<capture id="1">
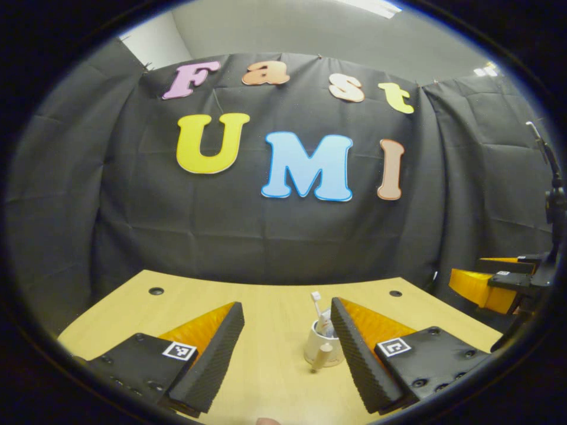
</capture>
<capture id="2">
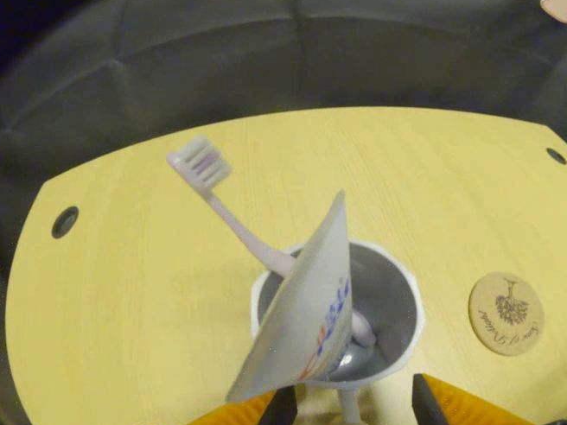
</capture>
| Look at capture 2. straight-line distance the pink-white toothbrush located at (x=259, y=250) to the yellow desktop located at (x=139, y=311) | 20.3 centimetres |
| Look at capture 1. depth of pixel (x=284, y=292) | 58.8 centimetres |
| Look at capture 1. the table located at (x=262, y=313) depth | 45.5 centimetres |
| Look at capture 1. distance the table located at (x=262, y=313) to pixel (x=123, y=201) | 79.5 centimetres |
